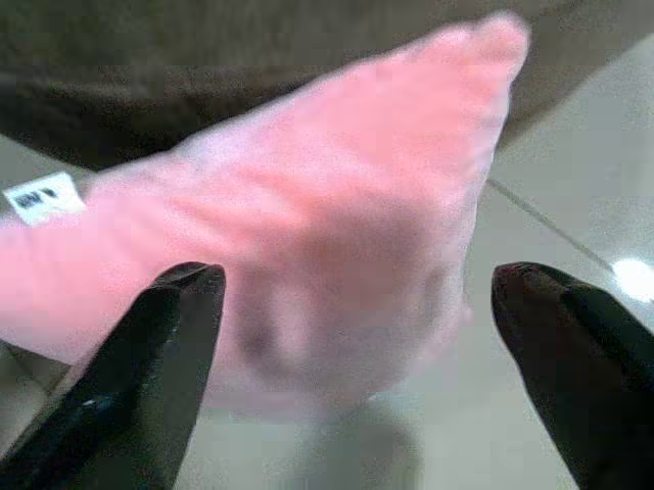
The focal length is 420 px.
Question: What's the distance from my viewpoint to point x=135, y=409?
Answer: 5.9 centimetres

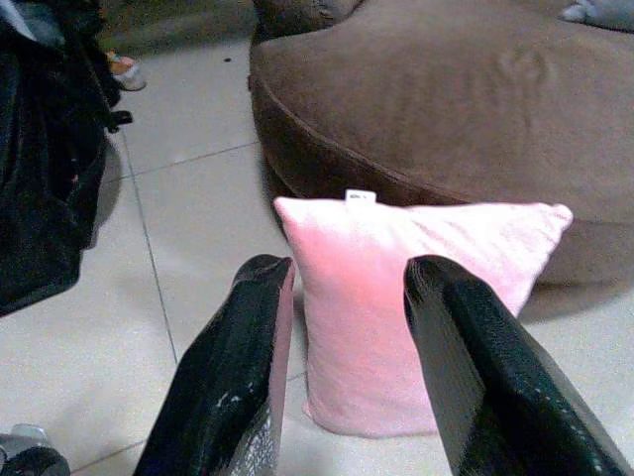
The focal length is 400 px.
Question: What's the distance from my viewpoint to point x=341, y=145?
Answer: 45.6 centimetres

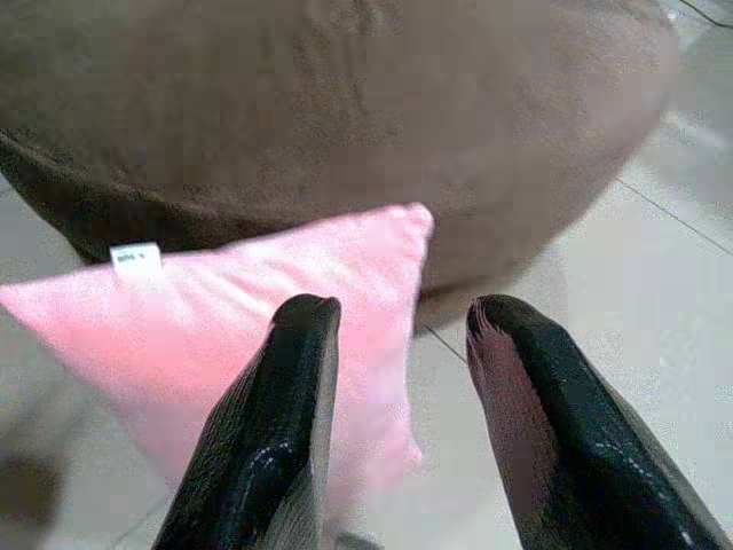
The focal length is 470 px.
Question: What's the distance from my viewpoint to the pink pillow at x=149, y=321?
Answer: 28.4 centimetres

